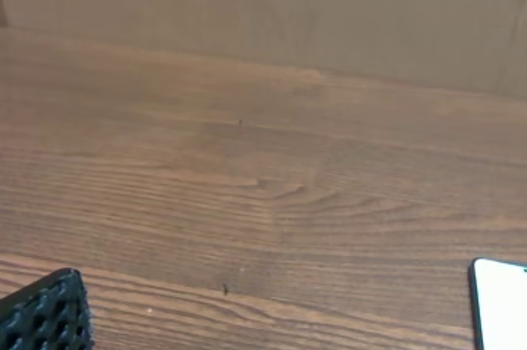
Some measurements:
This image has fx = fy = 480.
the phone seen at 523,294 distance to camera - 31.9 cm
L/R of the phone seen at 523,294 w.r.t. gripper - right
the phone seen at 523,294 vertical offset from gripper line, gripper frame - down: 17.0 cm
